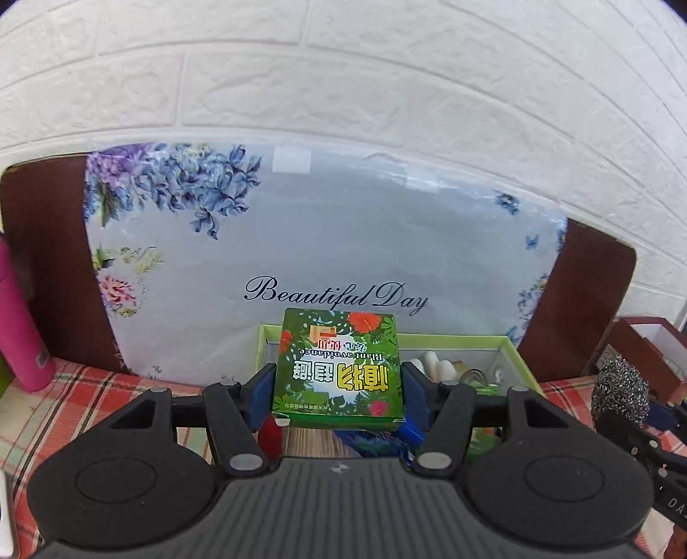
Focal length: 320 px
How wide does the green packet located at column 337, row 363 measure?
(A) 0.117 m
(B) 0.056 m
Answer: (B)
